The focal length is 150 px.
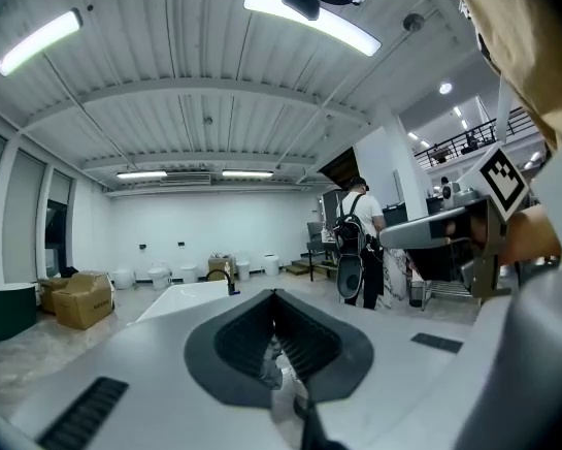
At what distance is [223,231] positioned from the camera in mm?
4167

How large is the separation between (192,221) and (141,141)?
2.389 m

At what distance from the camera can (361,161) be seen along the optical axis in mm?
2626

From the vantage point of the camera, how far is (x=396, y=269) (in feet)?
5.593

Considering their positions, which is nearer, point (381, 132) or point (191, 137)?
point (191, 137)

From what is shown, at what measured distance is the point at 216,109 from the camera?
68.82 inches

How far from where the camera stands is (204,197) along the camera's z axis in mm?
4048

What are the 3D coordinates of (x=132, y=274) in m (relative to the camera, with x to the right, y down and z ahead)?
(-3.663, 1.289, 2.861)

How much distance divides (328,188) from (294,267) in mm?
3215

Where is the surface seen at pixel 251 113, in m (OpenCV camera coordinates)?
(-0.420, -1.640, 1.937)

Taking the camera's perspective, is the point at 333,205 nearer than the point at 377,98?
No

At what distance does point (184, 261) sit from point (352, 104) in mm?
4982

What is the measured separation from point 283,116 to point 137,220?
4.412 meters

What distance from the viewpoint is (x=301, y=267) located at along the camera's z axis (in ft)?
13.733

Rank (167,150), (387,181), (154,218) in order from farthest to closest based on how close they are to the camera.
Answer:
1. (154,218)
2. (387,181)
3. (167,150)

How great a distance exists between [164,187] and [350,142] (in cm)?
437.5

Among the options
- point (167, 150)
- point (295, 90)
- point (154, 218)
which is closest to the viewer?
point (295, 90)

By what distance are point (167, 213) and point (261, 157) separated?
295.9 cm

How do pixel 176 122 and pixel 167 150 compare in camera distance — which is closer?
pixel 176 122

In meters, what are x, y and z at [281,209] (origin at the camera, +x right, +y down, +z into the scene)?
(0.003, -0.502, 4.865)

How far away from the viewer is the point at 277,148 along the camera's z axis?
2.990m

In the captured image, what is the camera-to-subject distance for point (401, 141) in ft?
5.513

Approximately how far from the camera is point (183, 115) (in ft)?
5.488
